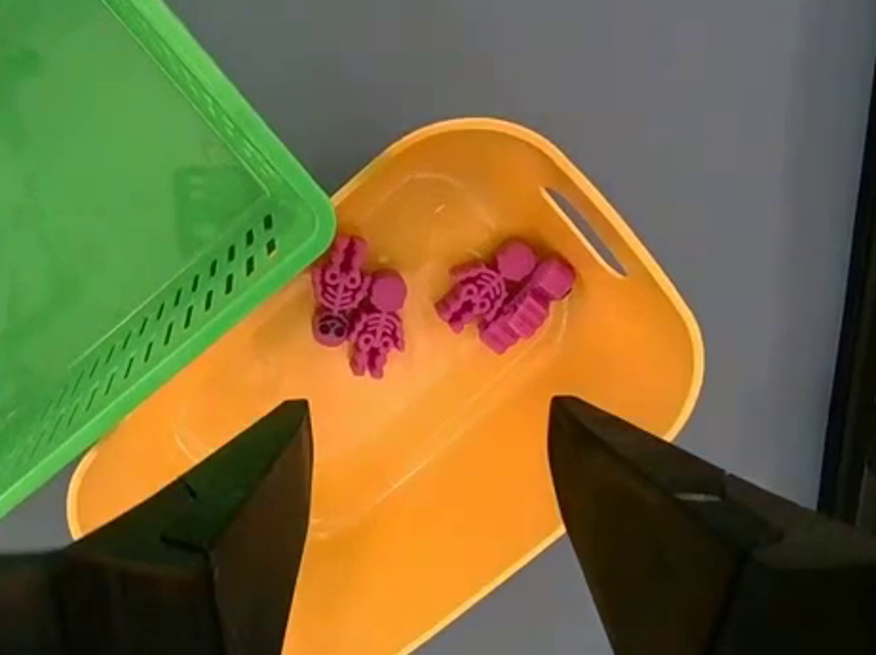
Operator: From the jaws, how far left or right is the orange tray @ (x=434, y=521)? In cm, please. Answer in JSON. Count left as positive.
Robot: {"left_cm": -1.0}
Operator: How far must I translate sideways so my jaws align with the green tray @ (x=44, y=207)? In cm, please. Answer in JSON. Use signs: + is left.
Robot: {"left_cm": 10.8}
Operator: Find the depth of the orange tray @ (x=434, y=521). In cm, please. Answer in JSON.
Robot: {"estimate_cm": 20.0}
